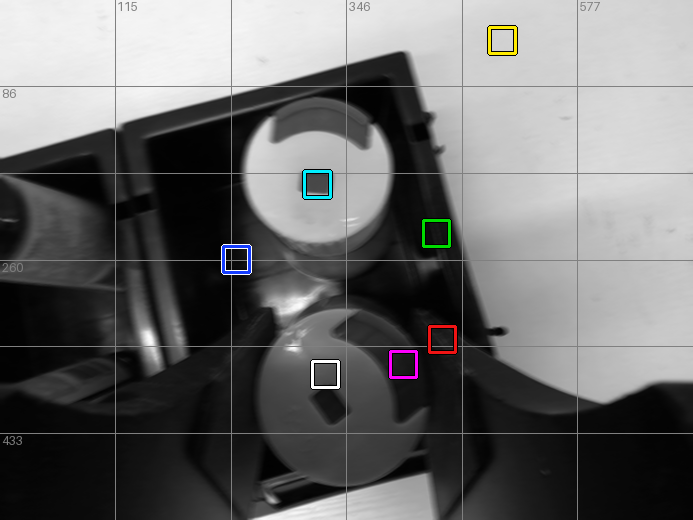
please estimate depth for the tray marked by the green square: 164 millimeters
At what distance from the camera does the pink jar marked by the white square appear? 121 millimeters
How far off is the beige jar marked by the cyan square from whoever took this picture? 133 millimeters
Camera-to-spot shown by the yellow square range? 250 millimeters
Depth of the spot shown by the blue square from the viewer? 241 millimeters
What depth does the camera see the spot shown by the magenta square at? 121 millimeters
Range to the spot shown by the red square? 109 millimeters
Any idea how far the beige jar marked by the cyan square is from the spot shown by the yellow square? 188 millimeters
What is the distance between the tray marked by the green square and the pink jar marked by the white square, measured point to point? 73 millimeters
